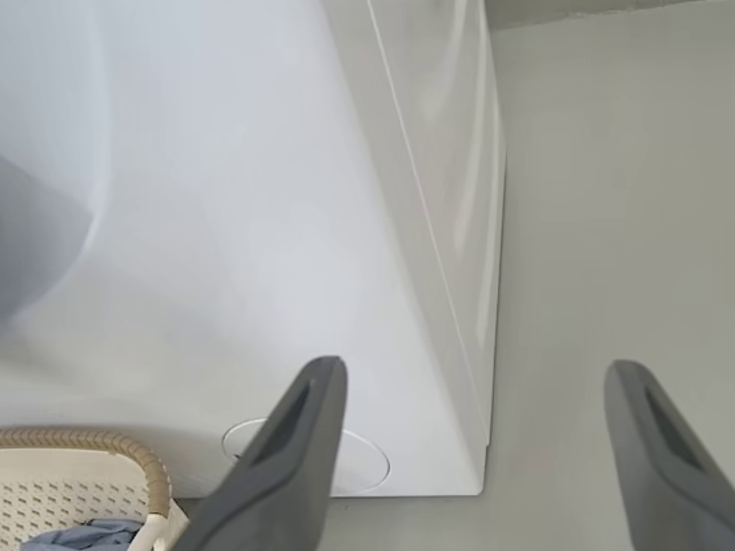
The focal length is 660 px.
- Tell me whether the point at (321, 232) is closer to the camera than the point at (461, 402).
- yep
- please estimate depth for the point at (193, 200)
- 10.7 inches
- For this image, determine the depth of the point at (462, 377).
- 14.9 inches
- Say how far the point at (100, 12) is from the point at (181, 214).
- 3.3 inches
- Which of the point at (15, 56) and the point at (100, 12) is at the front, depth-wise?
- the point at (100, 12)
